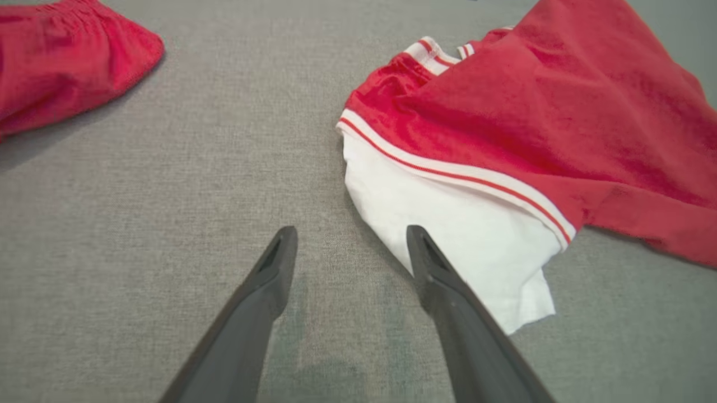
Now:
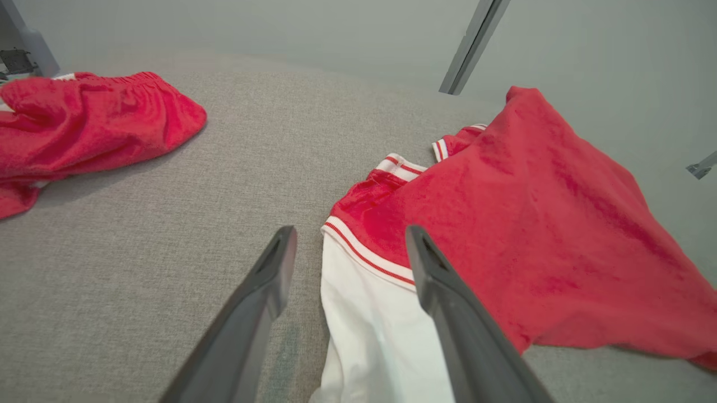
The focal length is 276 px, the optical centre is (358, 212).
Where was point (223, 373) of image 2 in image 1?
on the gripper
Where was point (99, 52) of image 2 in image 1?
out of view
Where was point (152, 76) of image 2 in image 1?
[86, 1]
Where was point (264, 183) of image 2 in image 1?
[241, 120]
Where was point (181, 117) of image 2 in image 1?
[129, 49]
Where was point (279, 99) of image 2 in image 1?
[254, 17]
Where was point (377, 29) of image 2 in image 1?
out of view
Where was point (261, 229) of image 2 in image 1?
[242, 178]
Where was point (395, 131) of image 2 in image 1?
[403, 42]
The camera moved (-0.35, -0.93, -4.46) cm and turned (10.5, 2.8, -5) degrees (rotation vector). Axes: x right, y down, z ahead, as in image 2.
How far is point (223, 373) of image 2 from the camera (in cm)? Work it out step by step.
Same point in image 1: it moves with the camera, so can't triangulate
Depth ≈ 5.7 cm
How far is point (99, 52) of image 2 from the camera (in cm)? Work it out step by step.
Same point in image 1: out of view, so can't triangulate
Depth ≈ 34.8 cm
